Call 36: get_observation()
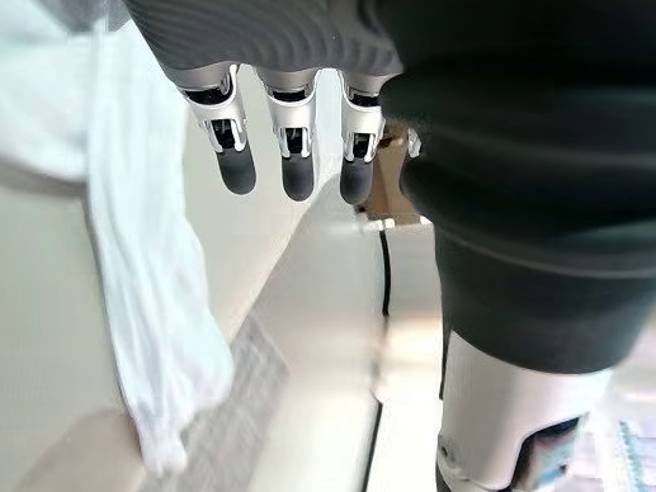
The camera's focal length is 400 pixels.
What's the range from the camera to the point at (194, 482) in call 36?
33.5 in

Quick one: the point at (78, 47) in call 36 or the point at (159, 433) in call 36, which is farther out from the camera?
the point at (159, 433) in call 36

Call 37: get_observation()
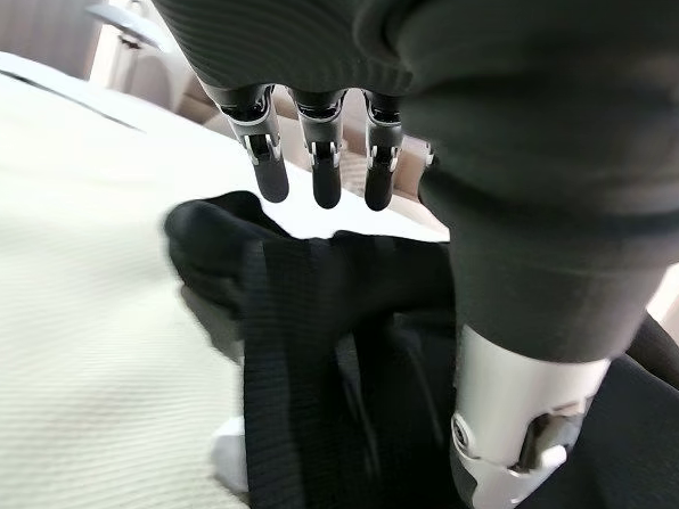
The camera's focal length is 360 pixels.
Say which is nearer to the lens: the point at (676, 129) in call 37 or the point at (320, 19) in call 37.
the point at (676, 129) in call 37

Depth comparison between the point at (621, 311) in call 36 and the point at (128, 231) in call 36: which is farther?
the point at (128, 231) in call 36

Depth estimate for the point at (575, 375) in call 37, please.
2.4 in

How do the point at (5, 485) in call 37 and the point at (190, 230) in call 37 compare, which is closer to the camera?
the point at (5, 485) in call 37

